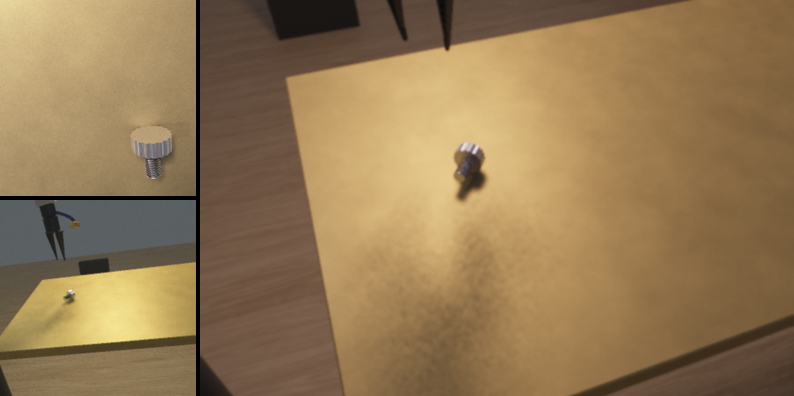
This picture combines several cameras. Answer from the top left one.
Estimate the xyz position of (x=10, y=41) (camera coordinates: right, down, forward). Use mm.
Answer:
(-78, -51, 245)

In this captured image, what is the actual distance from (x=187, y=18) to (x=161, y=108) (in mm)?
88

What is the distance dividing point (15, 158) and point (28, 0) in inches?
6.10

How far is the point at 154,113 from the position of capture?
27.7 centimetres

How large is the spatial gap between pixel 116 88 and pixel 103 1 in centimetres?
8.0

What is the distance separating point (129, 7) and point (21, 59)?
0.352 feet

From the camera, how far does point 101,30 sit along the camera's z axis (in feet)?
0.813

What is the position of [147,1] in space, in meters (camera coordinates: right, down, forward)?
(0.043, -0.085, 0.243)

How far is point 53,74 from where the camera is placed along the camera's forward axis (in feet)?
0.842

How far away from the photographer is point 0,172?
284mm

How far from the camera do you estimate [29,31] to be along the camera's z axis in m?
0.243

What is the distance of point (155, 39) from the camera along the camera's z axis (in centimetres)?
25.4

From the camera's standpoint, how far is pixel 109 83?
0.263 meters

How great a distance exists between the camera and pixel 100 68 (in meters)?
0.258

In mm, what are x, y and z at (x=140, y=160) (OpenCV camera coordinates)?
(44, 66, 292)

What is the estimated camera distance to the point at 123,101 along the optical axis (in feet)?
0.887

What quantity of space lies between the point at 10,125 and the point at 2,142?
2.1cm
